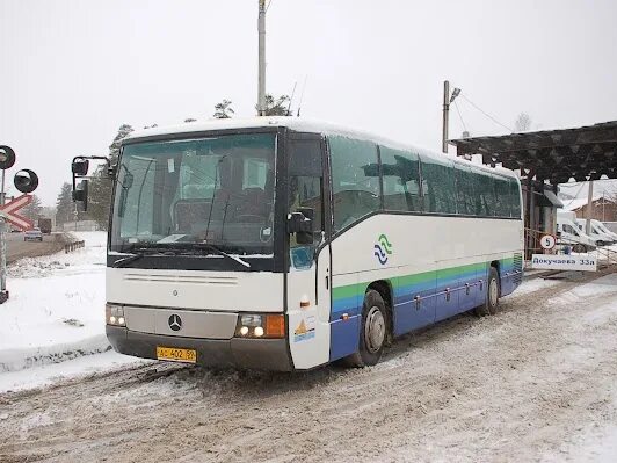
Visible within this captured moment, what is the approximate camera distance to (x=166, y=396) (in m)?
6.59

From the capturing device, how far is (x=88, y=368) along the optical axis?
795cm

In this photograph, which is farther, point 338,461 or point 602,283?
point 602,283

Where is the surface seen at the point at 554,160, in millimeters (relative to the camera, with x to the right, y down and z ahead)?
(10385, -2982, 25007)

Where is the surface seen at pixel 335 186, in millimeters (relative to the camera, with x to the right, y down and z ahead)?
(321, -532, 6995)

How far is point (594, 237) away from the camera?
46788 mm

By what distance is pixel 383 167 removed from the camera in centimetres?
829

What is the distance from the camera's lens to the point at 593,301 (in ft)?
48.6

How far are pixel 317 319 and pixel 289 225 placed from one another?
1.19 meters

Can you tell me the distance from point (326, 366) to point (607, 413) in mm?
3370

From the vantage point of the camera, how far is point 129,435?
5.36 m

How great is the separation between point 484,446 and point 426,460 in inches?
25.4

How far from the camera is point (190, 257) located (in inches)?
247

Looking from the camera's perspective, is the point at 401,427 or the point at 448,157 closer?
the point at 401,427

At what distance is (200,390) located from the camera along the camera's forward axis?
6.79 metres

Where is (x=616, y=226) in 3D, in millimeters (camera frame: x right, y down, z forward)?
(33445, -505, 64434)

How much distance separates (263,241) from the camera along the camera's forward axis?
20.0ft

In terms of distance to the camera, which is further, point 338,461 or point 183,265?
point 183,265

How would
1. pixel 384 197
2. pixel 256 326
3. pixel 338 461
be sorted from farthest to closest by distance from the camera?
1. pixel 384 197
2. pixel 256 326
3. pixel 338 461

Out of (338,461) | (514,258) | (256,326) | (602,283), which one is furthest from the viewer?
(602,283)

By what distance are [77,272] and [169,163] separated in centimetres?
1498

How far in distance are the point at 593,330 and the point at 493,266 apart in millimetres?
2849

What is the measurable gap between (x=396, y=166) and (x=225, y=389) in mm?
3984
